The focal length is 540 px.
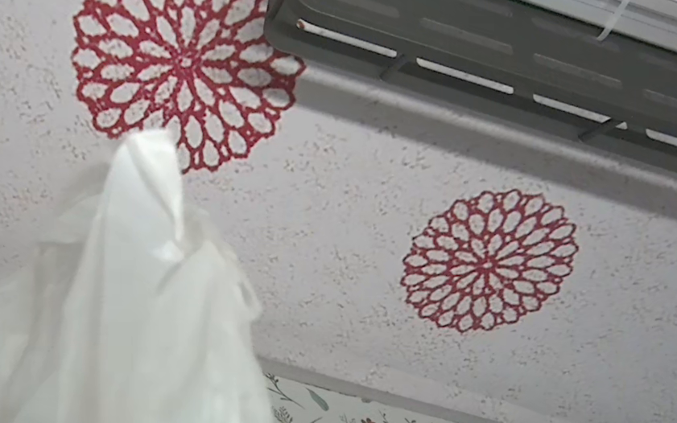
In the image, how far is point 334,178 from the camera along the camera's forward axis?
55.7 cm

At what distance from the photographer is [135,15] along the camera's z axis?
438 mm

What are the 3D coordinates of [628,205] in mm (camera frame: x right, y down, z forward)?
(263, -6, 637)

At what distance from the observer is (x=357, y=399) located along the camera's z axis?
631 mm

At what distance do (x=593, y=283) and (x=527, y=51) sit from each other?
1.008 ft

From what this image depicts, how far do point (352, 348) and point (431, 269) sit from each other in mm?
127

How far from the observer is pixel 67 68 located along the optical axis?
0.44 m

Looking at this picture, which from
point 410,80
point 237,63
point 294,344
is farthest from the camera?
point 294,344

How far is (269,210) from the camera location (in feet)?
1.83

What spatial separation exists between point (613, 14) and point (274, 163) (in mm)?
278

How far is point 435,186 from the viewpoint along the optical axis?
58.4 cm

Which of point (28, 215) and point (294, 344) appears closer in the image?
point (28, 215)

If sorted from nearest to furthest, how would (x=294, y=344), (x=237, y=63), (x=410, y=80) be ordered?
(x=410, y=80), (x=237, y=63), (x=294, y=344)

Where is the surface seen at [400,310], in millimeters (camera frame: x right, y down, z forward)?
(60, 103, 654)

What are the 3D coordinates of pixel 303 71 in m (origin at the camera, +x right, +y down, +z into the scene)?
(-0.034, -0.118, 0.498)

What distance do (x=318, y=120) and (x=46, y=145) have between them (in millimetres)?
262

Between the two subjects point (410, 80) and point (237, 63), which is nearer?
point (410, 80)

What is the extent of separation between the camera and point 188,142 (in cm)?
50.4

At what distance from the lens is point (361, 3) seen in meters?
0.41

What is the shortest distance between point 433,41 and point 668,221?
36.1cm

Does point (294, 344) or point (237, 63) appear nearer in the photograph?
point (237, 63)

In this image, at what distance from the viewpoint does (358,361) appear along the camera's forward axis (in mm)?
680

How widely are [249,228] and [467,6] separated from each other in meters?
0.27
